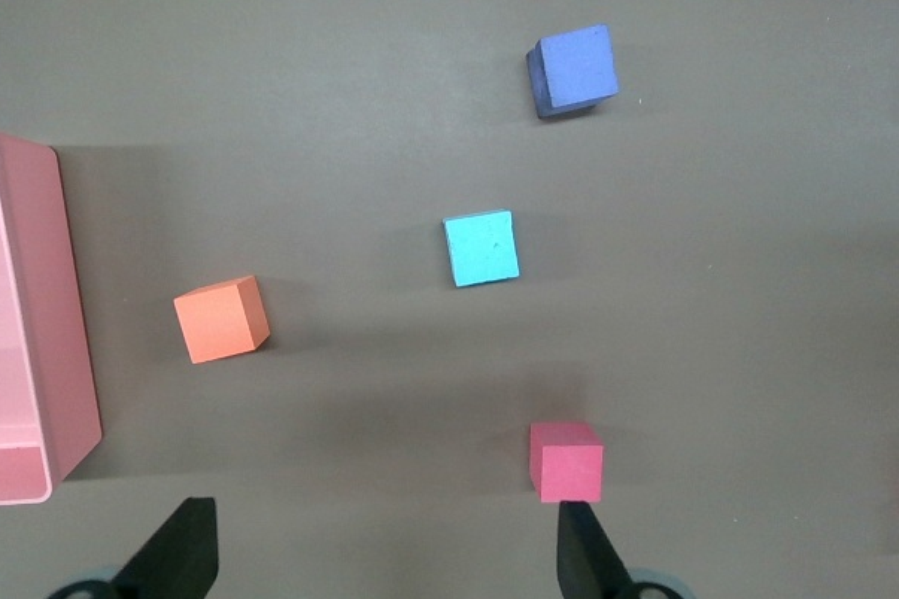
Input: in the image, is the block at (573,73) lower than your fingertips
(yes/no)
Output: No
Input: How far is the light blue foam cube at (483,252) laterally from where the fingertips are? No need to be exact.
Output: 60 mm to the right
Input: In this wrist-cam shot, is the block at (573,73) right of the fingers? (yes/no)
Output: Yes
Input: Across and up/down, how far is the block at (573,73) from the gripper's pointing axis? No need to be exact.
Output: 135 mm to the right, then 222 mm up
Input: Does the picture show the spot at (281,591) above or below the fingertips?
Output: Below
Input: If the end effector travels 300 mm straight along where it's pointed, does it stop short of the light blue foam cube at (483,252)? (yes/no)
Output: Yes
